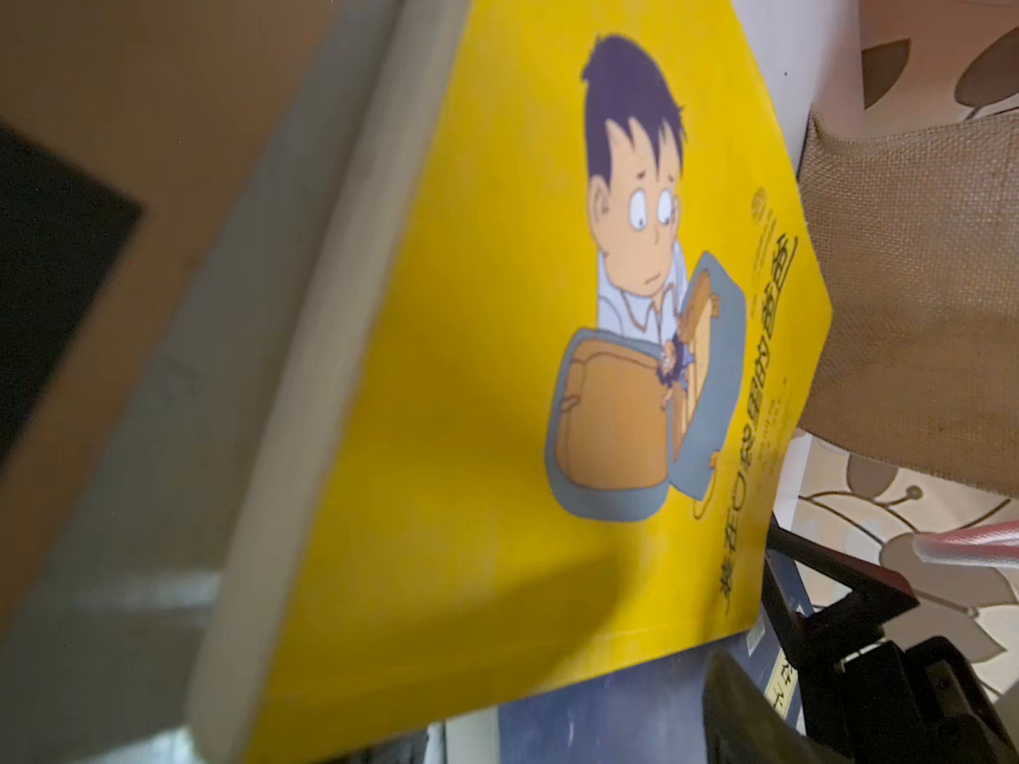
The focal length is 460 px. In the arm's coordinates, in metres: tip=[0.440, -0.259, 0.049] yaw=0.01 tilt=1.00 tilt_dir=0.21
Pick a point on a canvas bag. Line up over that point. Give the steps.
Canvas bag: at (1017, 289)
Where the gripper would land: (542, 662)
Error right in the image ~ 0.266 m
Error up in the image ~ 0.061 m
Image right, in the arm's axes = (cos(yaw), sin(yaw)) = (cos(0.01), sin(0.01)) = (1.000, 0.010)
Image up, in the arm's axes = (-sin(yaw), cos(yaw)) = (-0.010, 1.000)
Move = error right * image right + error up * image up = 0.266 * (1.000, 0.010) + 0.061 * (-0.010, 1.000) = (0.265, 0.064) m
Target = tip + move = (0.440, -0.259) + (0.265, 0.064) = (0.705, -0.195) m
Length of the move = sqrt(0.265**2 + 0.064**2) = 0.273 m
Already lined up (within 0.02 m)? 0.273 >= 0.02, so no
